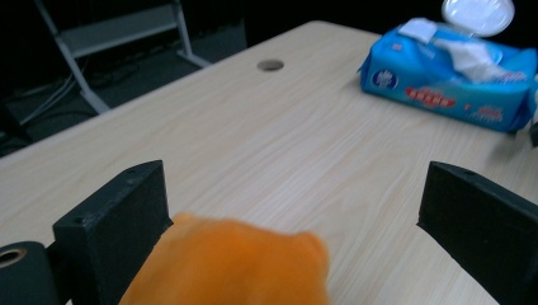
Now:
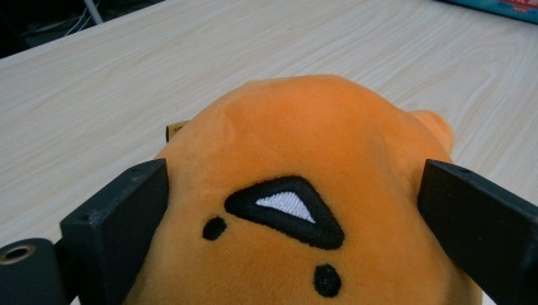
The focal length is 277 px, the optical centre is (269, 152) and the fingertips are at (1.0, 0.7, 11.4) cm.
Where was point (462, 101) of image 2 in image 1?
[380, 194]
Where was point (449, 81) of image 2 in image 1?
[371, 176]
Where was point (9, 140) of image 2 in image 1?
out of view
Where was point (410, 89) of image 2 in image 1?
[339, 185]
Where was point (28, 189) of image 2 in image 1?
out of view
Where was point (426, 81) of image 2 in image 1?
[353, 177]
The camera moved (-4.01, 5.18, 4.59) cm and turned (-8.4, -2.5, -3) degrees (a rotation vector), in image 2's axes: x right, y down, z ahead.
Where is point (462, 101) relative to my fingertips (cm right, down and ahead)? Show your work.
Same point in image 1: (380, 194)
Lens distortion: small
Corrected for the turn = (380, 194) rotated by (8.4, 2.5, 3) degrees = (391, 160)
Shift in x = 391 − 462 = -71 px
Pixels from centre = 391 − 269 = 122 px
Depth = (focal length × move right − pixels from centre × move ahead) ÷ shift = (277 × (-4.01) − 122 × 4.59) ÷ (-71) = (-1110.77 − 559.98) ÷ (-71) = -1670.75 ÷ (-71) = 23.5 cm
Right of the camera ≈ 16.6 cm
Down from the camera ≈ -4.4 cm
Offset = (right, down, depth) − fingertips = (16.6, -4.4, 23.5) − (1.0, 0.7, 11.4) = (15.6, -5.1, 12.1) cm
Between the fingers? no
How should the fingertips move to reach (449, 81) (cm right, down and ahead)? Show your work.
Same point in image 1: (371, 176)
Lens distortion: small
Corrected for the turn = (371, 176) rotated by (8.4, 2.5, 3) degrees = (384, 141)
Shift in x = 384 − 449 = -65 px
Pixels from centre = 384 − 269 = 115 px
Depth = (focal length × move right − pixels from centre × move ahead) ÷ shift = (277 × (-4.01) − 115 × 4.59) ÷ (-65) = (-1110.77 − 527.85) ÷ (-65) = -1638.62 ÷ (-65) = 25.2 cm
Right of the camera ≈ 16.7 cm
Down from the camera ≈ -6.5 cm
Offset = (right, down, depth) − fingertips = (16.7, -6.5, 25.2) − (1.0, 0.7, 11.4) = (15.7, -7.2, 13.8) cm
Between the fingers? no
